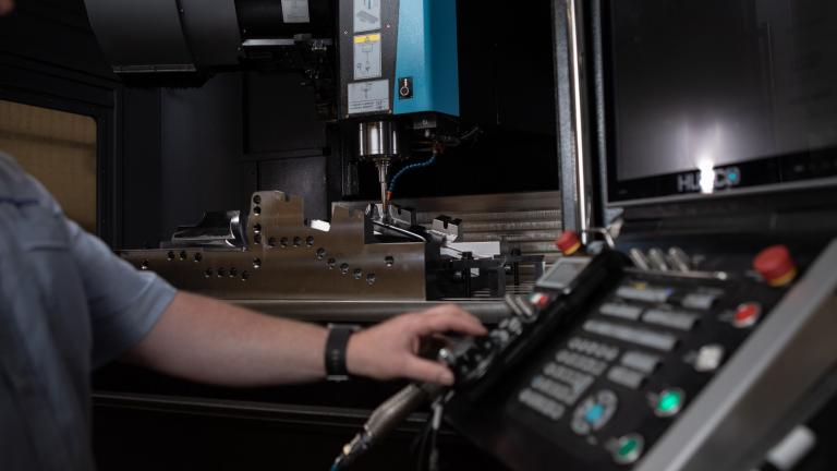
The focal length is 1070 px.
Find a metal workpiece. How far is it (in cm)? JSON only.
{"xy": [294, 258], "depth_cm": 179.9}
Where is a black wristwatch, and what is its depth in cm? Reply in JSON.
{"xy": [338, 351], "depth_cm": 131.2}
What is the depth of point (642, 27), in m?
1.357
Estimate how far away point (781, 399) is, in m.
0.888
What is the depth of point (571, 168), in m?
1.488
